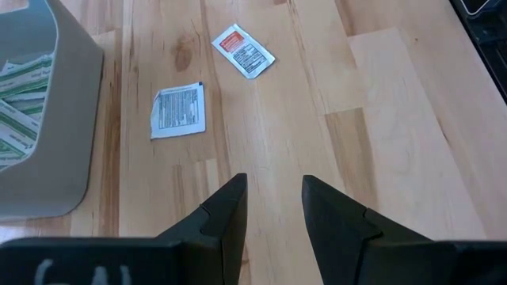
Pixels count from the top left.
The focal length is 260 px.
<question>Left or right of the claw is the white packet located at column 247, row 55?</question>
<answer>Left</answer>
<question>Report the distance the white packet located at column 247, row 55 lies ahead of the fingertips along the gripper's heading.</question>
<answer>Approx. 16.0 cm</answer>
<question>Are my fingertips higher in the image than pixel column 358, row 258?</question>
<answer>Yes</answer>
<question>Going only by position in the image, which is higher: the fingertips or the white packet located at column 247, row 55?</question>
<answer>The white packet located at column 247, row 55</answer>
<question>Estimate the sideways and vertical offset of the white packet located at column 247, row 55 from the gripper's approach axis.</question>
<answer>Left: 1.8 cm and up: 5.2 cm</answer>
